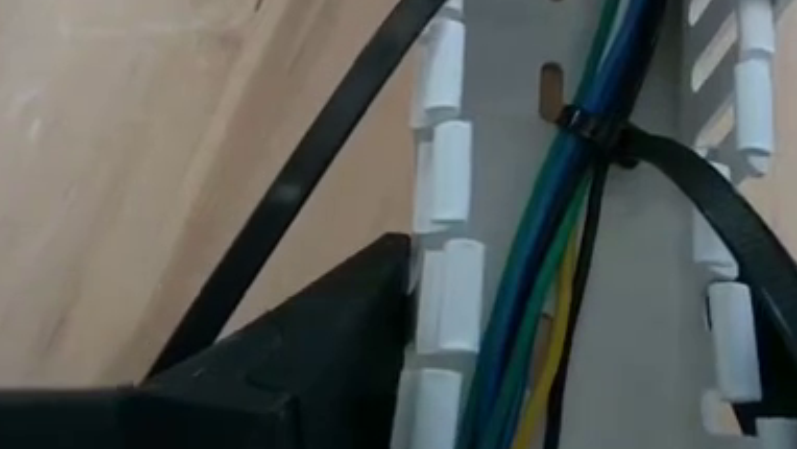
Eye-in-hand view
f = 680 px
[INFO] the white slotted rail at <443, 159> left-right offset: left: 14 mm
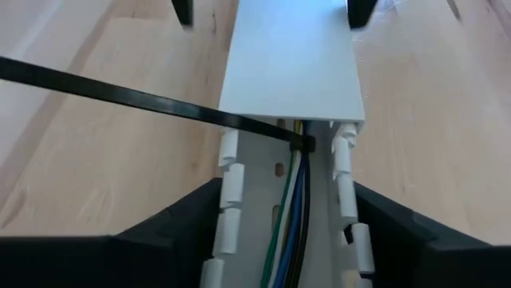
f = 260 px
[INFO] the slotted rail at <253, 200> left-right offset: left: 12 mm
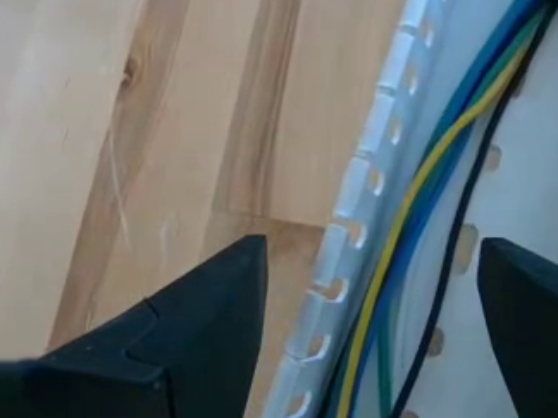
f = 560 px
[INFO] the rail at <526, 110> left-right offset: right: 46 mm
